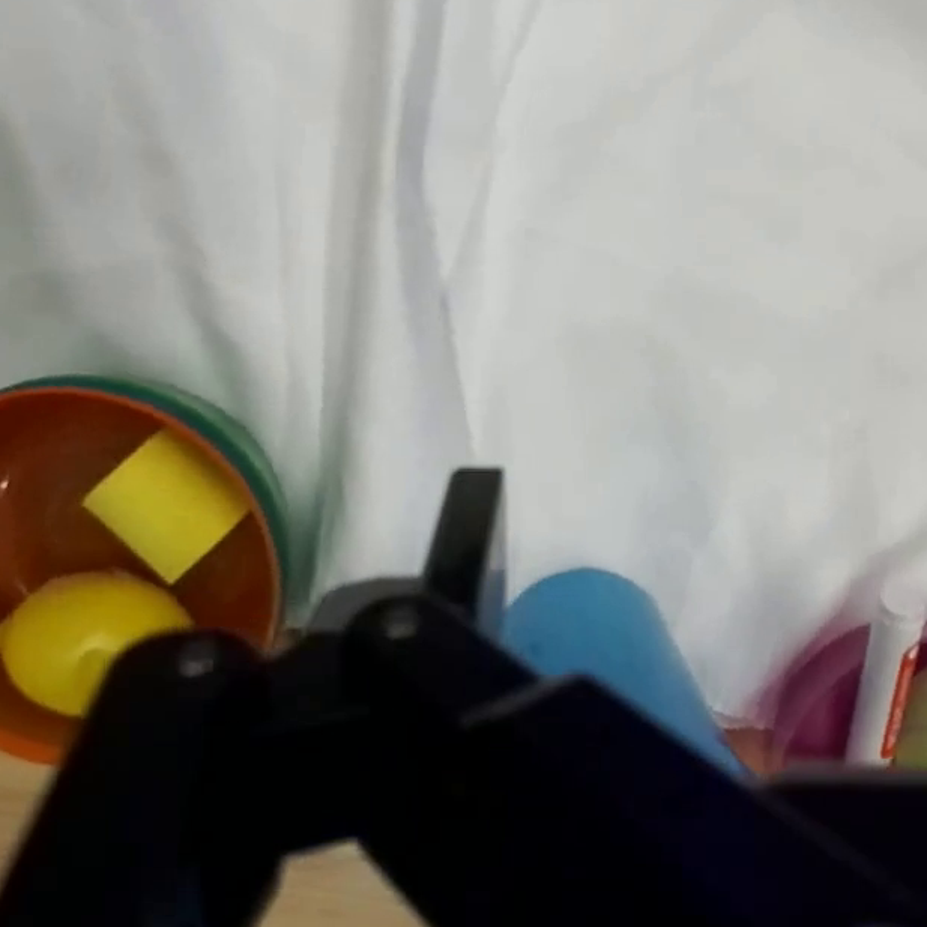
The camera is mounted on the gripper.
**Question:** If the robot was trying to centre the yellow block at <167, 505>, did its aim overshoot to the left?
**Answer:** No.

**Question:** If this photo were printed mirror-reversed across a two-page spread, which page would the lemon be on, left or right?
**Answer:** Right.

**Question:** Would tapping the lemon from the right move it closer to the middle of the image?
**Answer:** No.

